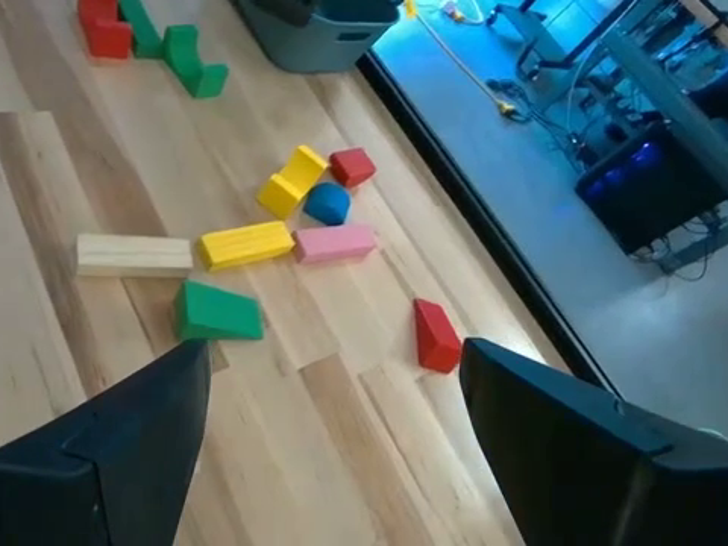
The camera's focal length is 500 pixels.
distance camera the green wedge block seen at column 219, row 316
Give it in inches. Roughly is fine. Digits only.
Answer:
13
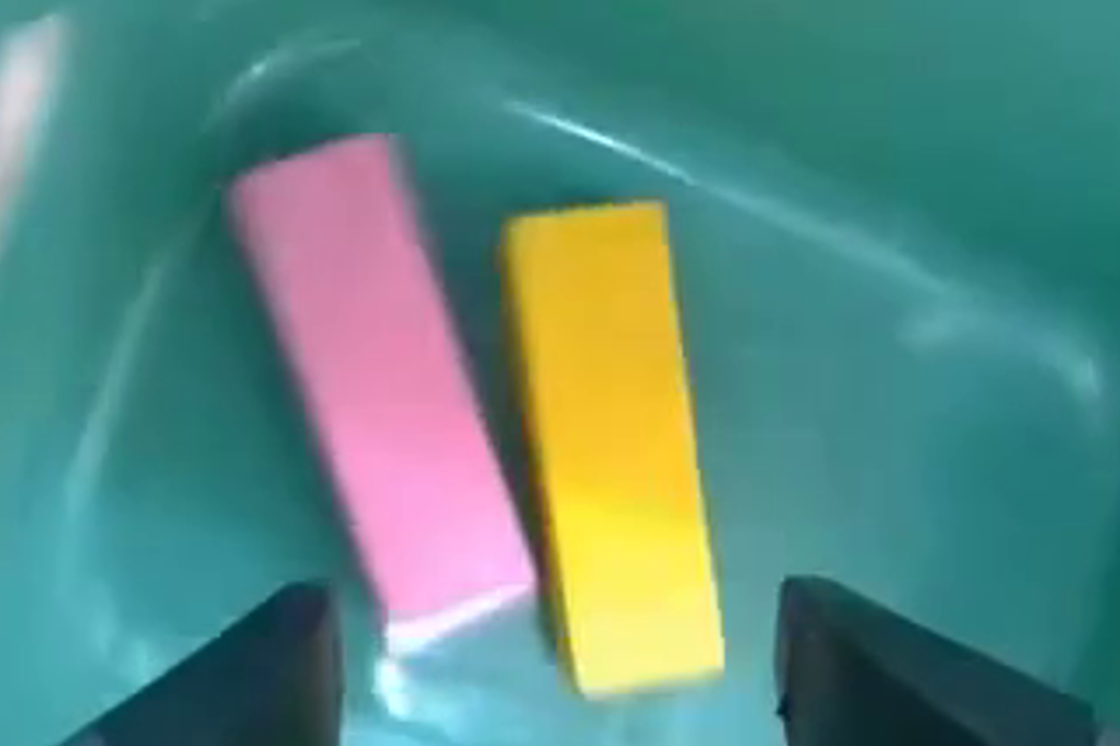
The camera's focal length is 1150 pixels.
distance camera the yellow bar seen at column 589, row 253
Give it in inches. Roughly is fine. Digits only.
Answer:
7
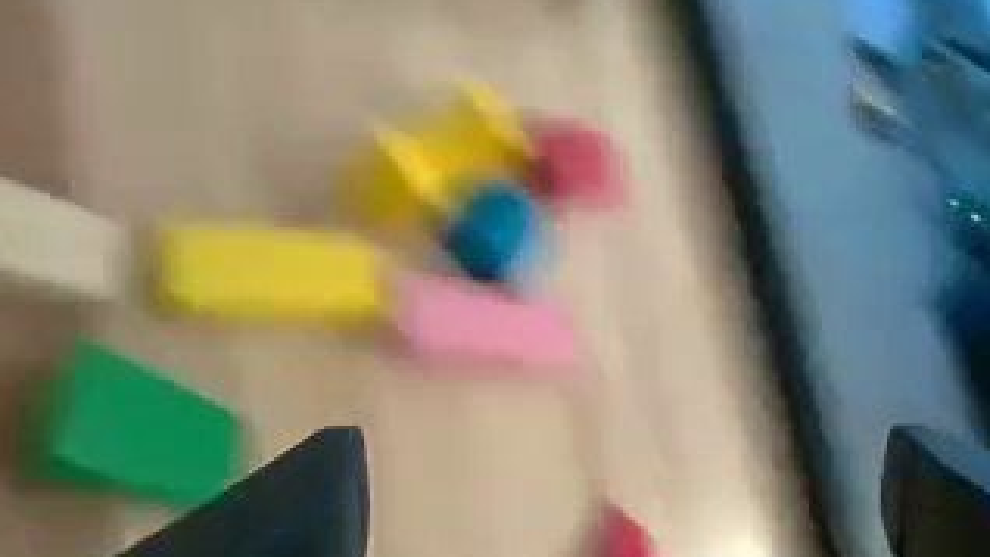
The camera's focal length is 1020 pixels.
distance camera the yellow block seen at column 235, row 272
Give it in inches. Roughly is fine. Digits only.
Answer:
11
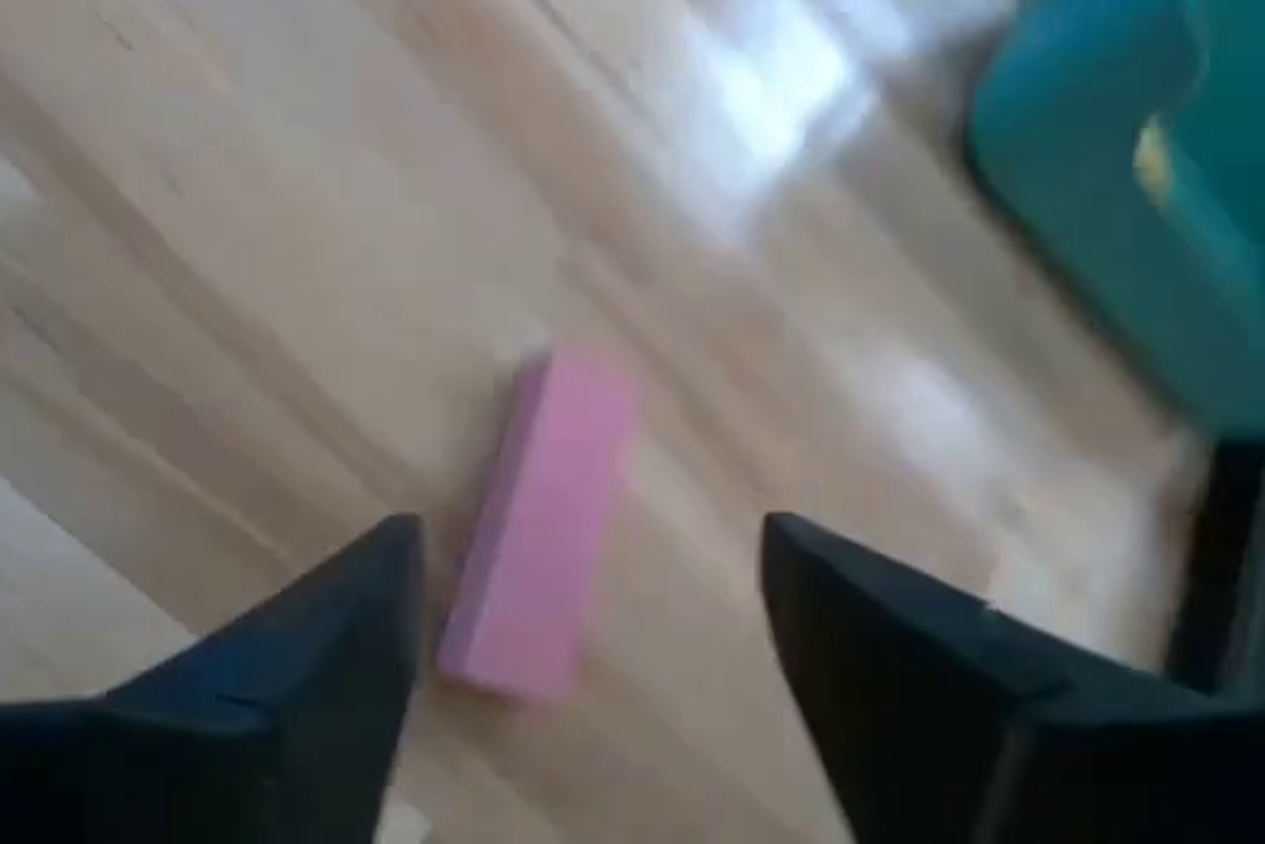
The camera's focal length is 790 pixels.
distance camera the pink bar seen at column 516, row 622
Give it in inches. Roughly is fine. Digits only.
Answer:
7
